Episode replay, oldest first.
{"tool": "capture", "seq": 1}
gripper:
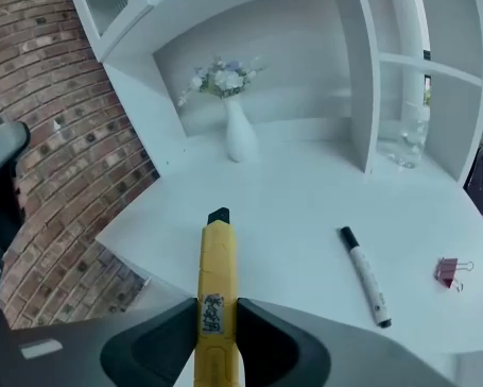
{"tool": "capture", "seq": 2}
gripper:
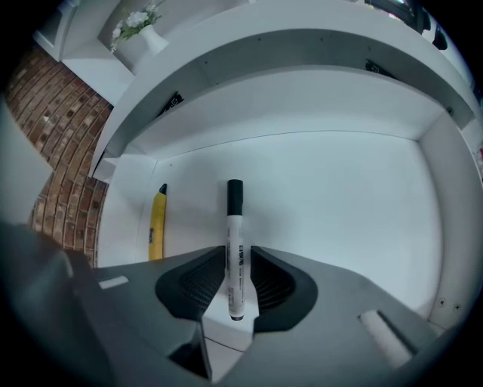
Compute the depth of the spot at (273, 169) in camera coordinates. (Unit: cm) 12.4 cm
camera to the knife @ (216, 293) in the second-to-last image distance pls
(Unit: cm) 9.2 cm
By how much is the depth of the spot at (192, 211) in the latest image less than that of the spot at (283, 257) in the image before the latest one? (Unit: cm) 7.8 cm
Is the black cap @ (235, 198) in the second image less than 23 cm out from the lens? yes
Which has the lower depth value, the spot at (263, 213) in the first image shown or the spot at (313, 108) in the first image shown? the spot at (263, 213) in the first image shown
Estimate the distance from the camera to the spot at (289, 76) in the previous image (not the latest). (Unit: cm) 51.4 cm
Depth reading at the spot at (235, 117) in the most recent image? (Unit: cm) 12.2 cm
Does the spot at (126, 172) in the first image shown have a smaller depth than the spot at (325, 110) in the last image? no
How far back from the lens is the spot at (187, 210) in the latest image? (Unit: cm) 14.8 cm
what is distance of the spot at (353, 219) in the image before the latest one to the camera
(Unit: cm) 24.8 cm
